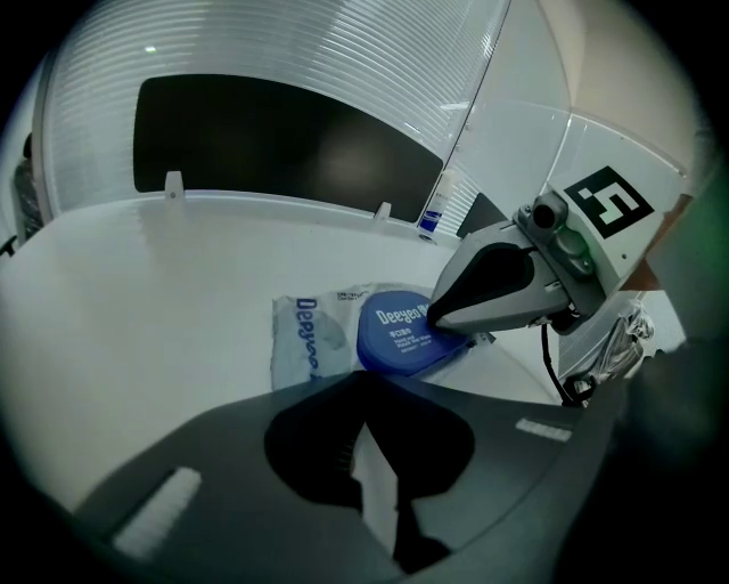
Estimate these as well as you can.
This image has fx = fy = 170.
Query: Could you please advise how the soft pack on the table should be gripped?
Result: Please grip it gently so the soft packaging isn't crushed or torn.
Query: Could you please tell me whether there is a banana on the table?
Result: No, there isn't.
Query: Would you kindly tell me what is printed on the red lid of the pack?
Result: The lid is blue; it reads "Deeyeo".
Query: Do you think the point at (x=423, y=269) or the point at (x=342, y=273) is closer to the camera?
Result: point at (x=342, y=273)
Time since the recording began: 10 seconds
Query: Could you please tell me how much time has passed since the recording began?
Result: 10 seconds have passed since the recording began.
